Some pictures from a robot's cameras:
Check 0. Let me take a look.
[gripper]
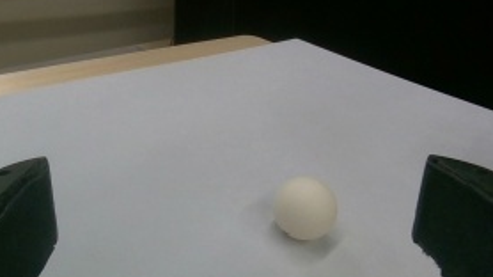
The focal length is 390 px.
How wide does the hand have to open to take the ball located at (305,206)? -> 38 millimeters
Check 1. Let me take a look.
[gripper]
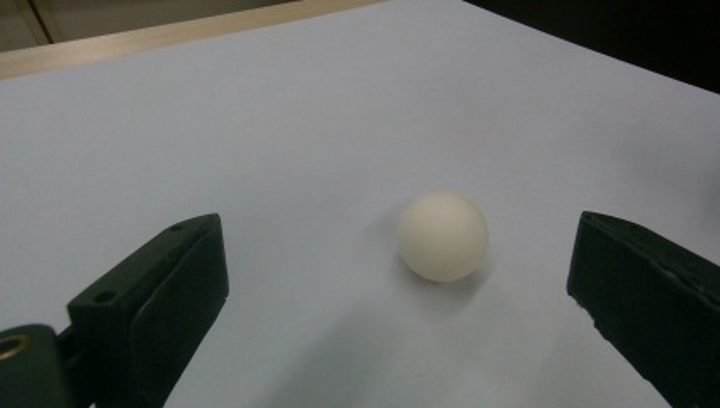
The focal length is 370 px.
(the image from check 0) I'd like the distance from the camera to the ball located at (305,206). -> 229 millimeters
